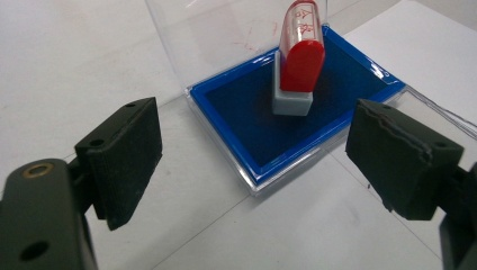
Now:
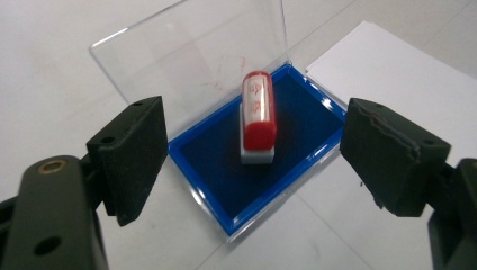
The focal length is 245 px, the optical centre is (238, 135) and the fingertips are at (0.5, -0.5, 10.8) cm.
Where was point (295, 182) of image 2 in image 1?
[330, 140]
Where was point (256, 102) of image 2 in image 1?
[303, 25]
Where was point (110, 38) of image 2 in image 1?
out of view
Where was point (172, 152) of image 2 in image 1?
[197, 97]
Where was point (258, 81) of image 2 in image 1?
[305, 8]
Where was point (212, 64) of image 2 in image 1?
[243, 26]
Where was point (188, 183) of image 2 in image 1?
[212, 130]
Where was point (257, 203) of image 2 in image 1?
[288, 154]
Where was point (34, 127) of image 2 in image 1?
[53, 69]
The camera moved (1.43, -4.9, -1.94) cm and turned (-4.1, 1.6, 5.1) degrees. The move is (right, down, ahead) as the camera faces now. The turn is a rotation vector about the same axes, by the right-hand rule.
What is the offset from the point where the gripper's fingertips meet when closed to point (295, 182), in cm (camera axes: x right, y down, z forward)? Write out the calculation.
Same point in image 1: (330, 140)
Lens distortion: small
Corrected for the turn = (330, 140) rotated by (4.1, -1.6, -5.1) degrees = (322, 115)
Parallax in y = 115 - 182 = -67 px
Pixels from centre = 115 - 135 = -20 px
Depth = (focal length * move down - pixels from centre * move ahead) / parallax = (245 * (-4.9) - (-20) * (-1.94)) / (-67) = (-1200.5 - 38.8) / (-67) = -1239.3 / (-67) = 18.5 cm
Right of the camera = (x - centre x) * depth / focal length = (295 - 238) * 18.5 / 245 = 4.3 cm
Down from the camera = (y - centre y) * depth / focal length = (182 - 135) * 18.5 / 245 = 3.5 cm
Offset = (right, down, depth) - fingertips = (4.3, 3.5, 18.5) - (0.5, -0.5, 10.8) = (3.8, 4.0, 7.7) cm
Would closing now pinch that exact spot? no
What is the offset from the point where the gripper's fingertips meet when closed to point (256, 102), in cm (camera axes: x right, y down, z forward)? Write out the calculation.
Same point in image 1: (303, 25)
Lens distortion: small
Corrected for the turn = (303, 25) rotated by (4.1, -1.6, -5.1) degrees = (287, -1)
Parallax in y = -1 - 102 = -103 px
Pixels from centre = -1 - 135 = -136 px
Depth = (focal length * move down - pixels from centre * move ahead) / parallax = (245 * (-4.9) - (-136) * (-1.94)) / (-103) = (-1200.5 - 263.84) / (-103) = -1464.34 / (-103) = 14.2 cm
Right of the camera = (x - centre x) * depth / focal length = (256 - 238) * 14.2 / 245 = 1.0 cm
Down from the camera = (y - centre y) * depth / focal length = (102 - 135) * 14.2 / 245 = -1.9 cm
Offset = (right, down, depth) - fingertips = (1.0, -1.9, 14.2) - (0.5, -0.5, 10.8) = (0.5, -1.4, 3.4) cm
Would closing now pinch that exact spot? no
